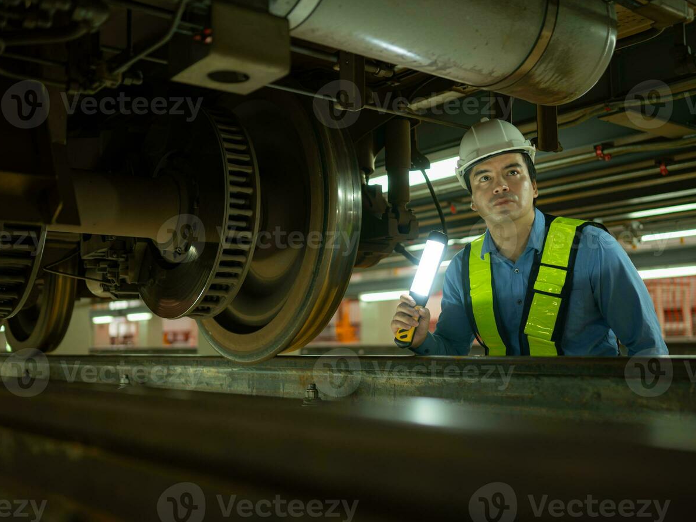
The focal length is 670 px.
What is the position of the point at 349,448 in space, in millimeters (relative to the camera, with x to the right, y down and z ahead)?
(4, 378, 1353)

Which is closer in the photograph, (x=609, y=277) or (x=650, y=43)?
(x=609, y=277)

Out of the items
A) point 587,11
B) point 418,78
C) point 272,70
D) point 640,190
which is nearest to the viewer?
point 272,70

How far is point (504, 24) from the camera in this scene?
1.34m

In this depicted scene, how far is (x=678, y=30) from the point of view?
2.49 metres

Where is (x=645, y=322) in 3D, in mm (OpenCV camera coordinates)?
(1005, 207, 2220)

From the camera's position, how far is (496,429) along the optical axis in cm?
127

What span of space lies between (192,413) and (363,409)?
488mm

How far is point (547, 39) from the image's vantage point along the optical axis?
1.41 m

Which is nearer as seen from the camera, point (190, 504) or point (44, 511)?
point (190, 504)

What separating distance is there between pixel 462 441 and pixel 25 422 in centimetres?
189

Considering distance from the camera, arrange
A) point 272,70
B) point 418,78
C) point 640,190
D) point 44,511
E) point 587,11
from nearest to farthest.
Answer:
point 272,70 < point 587,11 < point 44,511 < point 418,78 < point 640,190

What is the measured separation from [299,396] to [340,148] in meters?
0.78

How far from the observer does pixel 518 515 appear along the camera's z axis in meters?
1.09

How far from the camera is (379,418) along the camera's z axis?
4.54ft

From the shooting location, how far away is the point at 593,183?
488cm

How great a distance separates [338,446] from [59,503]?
0.88 metres

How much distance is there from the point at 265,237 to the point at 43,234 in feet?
2.49

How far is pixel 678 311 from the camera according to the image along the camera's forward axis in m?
11.8

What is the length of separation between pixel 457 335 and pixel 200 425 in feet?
4.61

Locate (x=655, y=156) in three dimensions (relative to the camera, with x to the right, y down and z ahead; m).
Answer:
(2.03, -0.69, 4.33)

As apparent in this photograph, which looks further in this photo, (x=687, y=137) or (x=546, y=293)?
(x=687, y=137)

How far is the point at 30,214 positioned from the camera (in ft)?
4.16
